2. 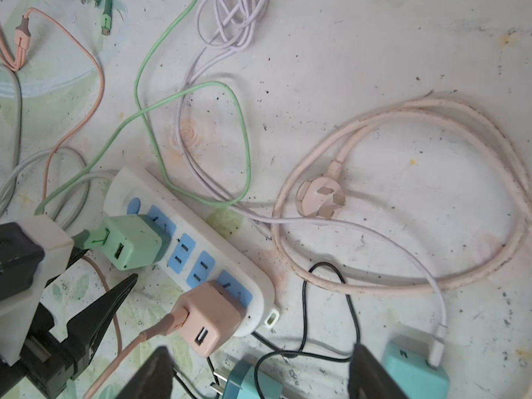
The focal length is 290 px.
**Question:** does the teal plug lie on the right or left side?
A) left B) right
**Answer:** B

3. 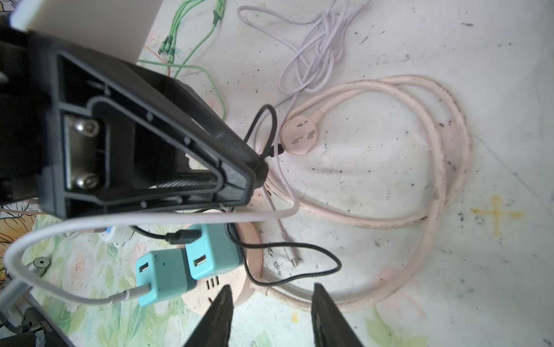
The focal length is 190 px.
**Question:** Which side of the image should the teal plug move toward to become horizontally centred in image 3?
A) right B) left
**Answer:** A

